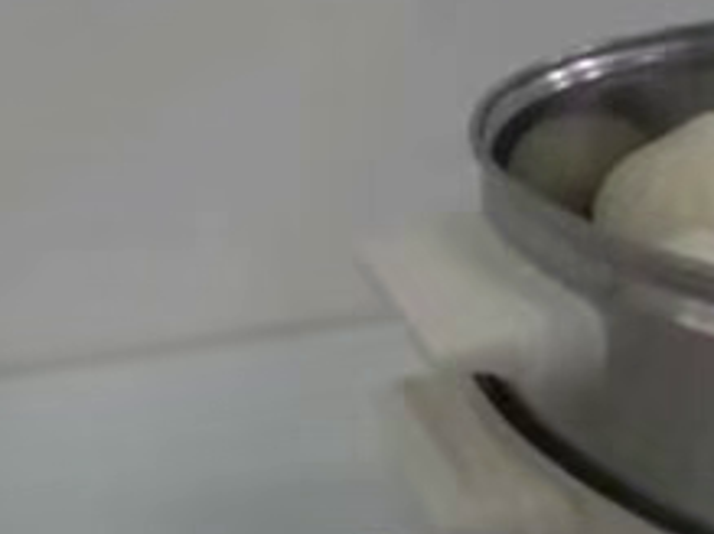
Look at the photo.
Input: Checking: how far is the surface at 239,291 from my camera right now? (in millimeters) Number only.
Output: 673
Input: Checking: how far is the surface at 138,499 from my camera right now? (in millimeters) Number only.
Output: 533
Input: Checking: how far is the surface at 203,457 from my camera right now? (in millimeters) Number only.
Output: 565
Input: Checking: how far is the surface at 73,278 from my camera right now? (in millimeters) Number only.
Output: 639
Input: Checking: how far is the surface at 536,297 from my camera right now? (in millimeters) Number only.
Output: 305
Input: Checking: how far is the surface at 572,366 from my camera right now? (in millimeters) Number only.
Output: 299
